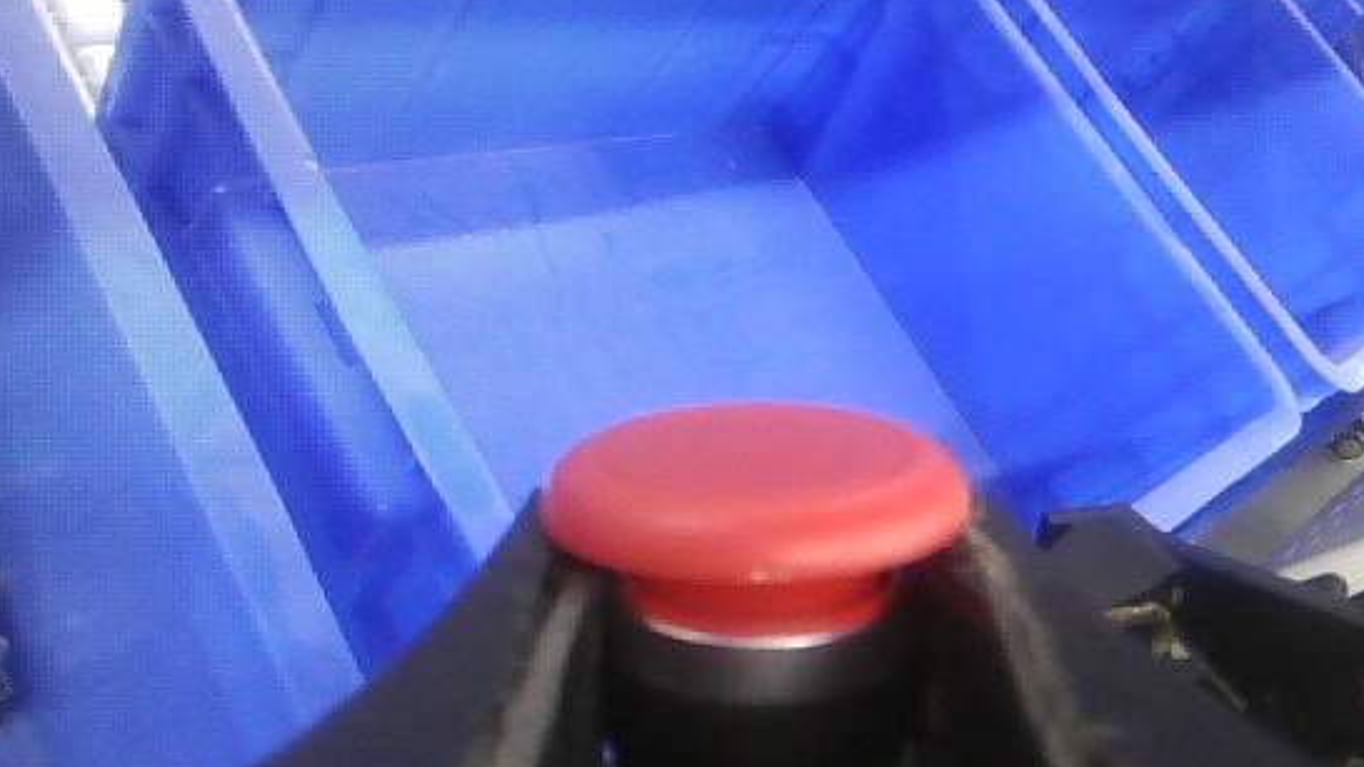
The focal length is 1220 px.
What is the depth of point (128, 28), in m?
0.38
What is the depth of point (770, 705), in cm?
10.4
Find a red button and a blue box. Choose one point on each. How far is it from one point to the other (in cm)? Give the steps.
Red button: at (748, 515), depth ≈ 10.3 cm
Blue box: at (171, 628), depth ≈ 28.7 cm
Difference in the image plane ≈ 14.7 cm
Depth difference = 28.7 − 10.3 = 18.4 cm
Straight-line distance = √(difference in the image plane² + depth difference²) = √(14.7² + 18.4²) = 23.6 cm
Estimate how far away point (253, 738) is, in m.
0.27
